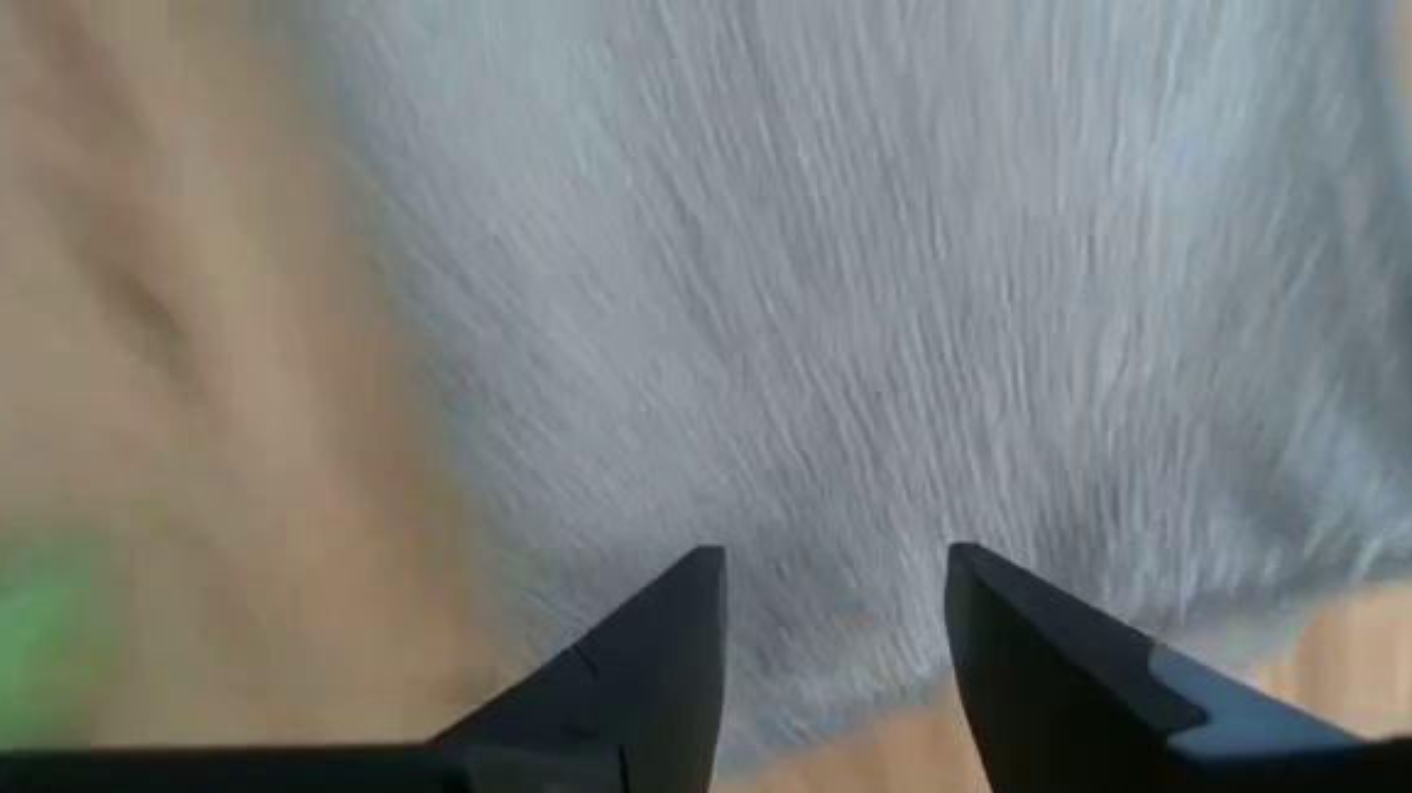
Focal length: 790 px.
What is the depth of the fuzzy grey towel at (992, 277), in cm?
12.1
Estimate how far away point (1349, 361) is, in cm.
12.6
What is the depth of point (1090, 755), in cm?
6.7
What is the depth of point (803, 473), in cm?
12.3
